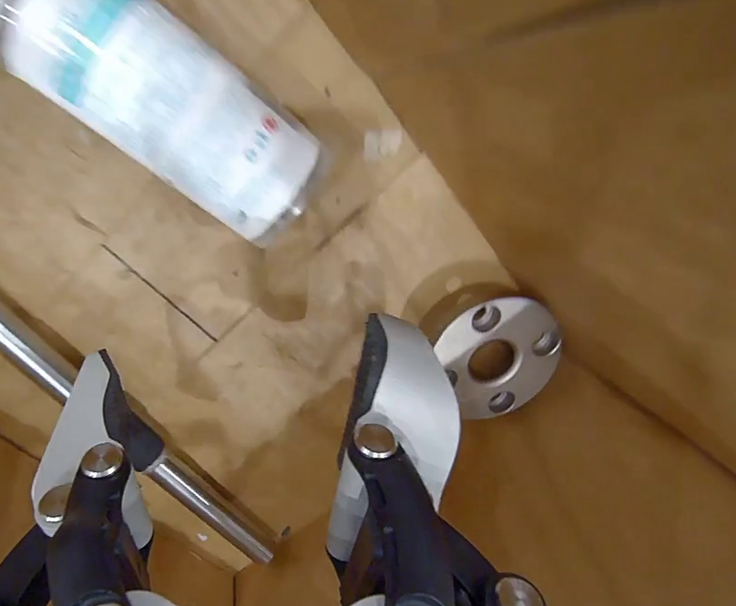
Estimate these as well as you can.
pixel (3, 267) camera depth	5.8 inches
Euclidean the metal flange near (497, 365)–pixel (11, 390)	8.9 inches
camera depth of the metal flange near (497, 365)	8.5 inches
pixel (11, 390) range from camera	6.6 inches
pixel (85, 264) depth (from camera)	6.2 inches
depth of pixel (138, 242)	6.3 inches
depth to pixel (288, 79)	6.2 inches
